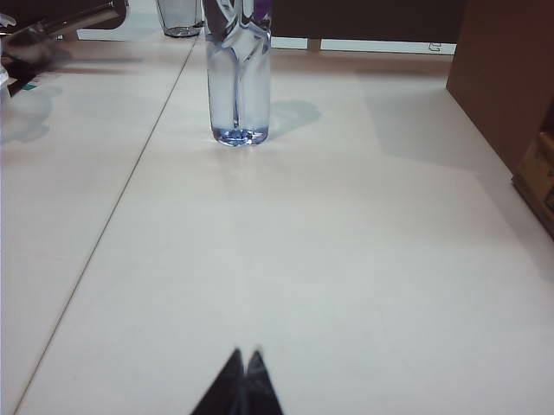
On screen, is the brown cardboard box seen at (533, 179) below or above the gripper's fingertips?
above

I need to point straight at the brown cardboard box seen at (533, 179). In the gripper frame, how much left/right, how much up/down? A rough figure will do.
22 centimeters to the right, 7 centimeters down

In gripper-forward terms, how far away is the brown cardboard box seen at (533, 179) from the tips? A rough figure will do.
25 centimeters

